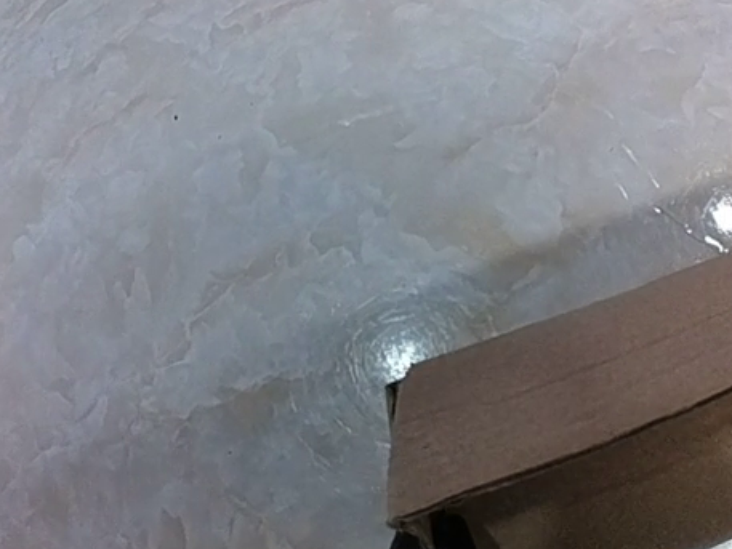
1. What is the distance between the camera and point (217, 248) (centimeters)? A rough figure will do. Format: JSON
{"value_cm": 24}
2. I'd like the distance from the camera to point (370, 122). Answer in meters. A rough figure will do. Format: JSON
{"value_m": 0.24}
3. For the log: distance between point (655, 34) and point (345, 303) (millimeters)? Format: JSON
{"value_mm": 188}
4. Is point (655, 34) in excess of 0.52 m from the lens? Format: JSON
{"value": false}
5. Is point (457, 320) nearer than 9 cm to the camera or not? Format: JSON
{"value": false}
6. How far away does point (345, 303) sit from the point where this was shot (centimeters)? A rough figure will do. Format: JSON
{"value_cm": 22}
